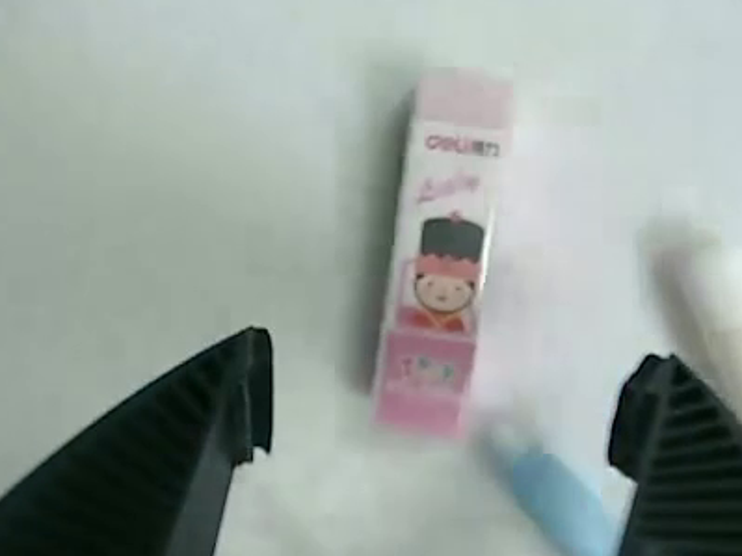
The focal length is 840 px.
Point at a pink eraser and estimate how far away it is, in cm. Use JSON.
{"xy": [460, 125], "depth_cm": 16.2}
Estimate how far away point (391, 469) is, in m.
0.176
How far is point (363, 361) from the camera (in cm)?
17.4
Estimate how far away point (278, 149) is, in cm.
17.1
